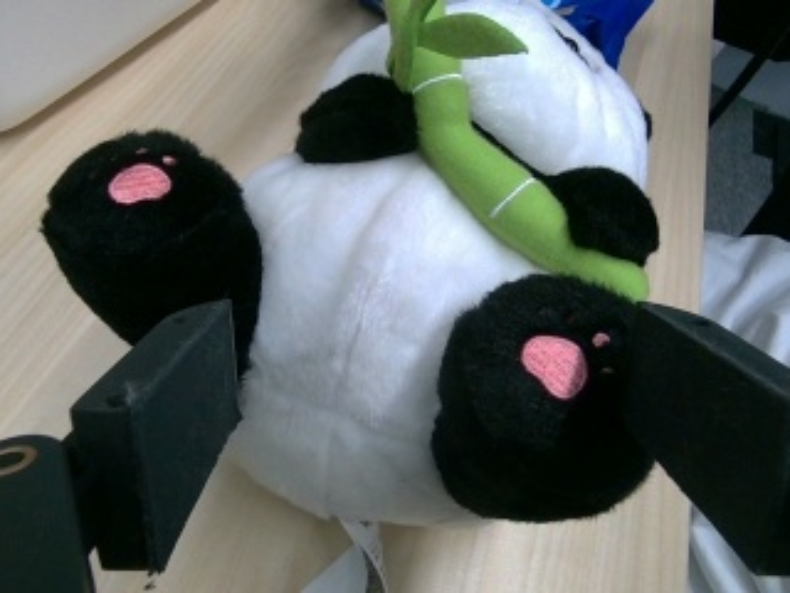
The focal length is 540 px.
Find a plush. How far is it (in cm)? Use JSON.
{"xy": [420, 253], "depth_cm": 14.0}
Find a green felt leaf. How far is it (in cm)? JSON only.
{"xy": [460, 35], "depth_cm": 14.4}
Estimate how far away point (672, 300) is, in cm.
27.2
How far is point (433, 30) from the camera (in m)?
0.146
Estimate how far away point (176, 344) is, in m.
0.080
